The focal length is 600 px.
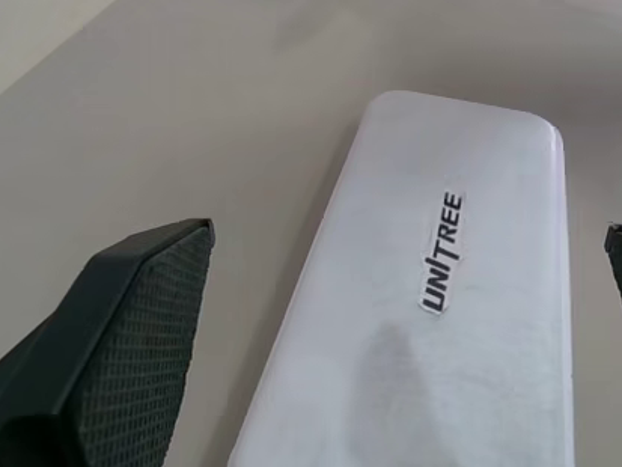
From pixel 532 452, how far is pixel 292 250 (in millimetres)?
116

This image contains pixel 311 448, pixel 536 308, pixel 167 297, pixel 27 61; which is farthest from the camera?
pixel 27 61

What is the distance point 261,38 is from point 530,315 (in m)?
0.229

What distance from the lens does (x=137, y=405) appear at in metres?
0.075

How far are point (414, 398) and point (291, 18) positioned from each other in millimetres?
259

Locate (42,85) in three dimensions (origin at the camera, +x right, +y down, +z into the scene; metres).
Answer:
(-0.139, -0.077, 0.318)

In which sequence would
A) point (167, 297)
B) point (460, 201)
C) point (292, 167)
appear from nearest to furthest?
point (167, 297), point (460, 201), point (292, 167)

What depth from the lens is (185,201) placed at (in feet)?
0.836

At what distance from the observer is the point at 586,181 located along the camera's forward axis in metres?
0.256

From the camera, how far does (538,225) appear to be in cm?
21.9

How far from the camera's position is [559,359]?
0.590 ft

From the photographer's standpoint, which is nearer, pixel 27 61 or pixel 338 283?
pixel 338 283

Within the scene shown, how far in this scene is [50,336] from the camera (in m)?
0.068

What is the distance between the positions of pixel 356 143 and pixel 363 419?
0.402ft

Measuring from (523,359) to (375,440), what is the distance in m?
0.053

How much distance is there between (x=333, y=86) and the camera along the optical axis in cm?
30.7

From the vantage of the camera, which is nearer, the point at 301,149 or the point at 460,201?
the point at 460,201

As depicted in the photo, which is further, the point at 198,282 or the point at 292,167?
the point at 292,167

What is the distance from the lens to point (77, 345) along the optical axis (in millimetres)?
66

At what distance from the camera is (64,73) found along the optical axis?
0.326 m

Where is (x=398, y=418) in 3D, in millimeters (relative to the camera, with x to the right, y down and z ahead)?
(25, 52, 168)

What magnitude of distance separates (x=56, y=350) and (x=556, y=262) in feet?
0.594

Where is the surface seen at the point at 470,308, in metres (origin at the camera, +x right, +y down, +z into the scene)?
(0.053, 0.025, 0.194)
